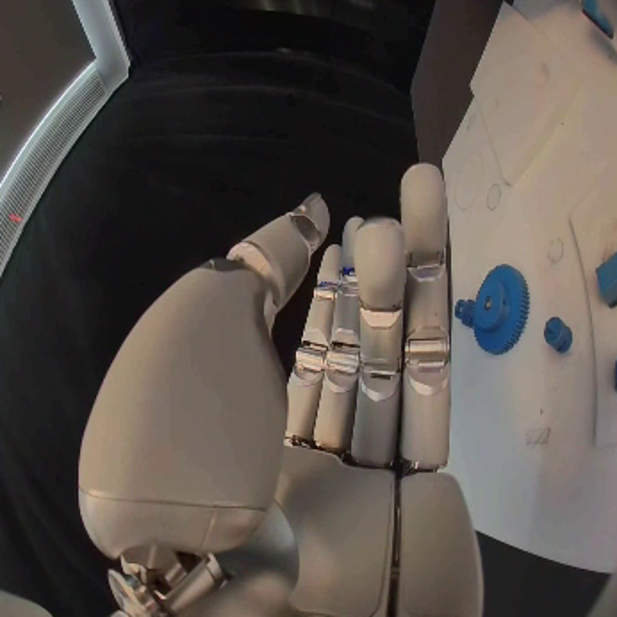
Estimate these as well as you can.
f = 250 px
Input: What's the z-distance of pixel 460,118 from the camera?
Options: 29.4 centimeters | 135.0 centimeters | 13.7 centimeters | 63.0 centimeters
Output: 29.4 centimeters
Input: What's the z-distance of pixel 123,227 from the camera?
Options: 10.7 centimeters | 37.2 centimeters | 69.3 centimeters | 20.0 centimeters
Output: 69.3 centimeters
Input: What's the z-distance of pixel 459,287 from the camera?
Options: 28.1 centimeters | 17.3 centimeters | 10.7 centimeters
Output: 28.1 centimeters
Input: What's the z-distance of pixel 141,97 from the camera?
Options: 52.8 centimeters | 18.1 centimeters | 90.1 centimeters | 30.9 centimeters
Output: 90.1 centimeters
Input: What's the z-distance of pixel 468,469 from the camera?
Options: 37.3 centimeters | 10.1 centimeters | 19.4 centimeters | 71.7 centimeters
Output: 19.4 centimeters
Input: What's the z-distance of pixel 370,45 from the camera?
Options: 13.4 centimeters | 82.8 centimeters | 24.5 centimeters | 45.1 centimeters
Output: 82.8 centimeters
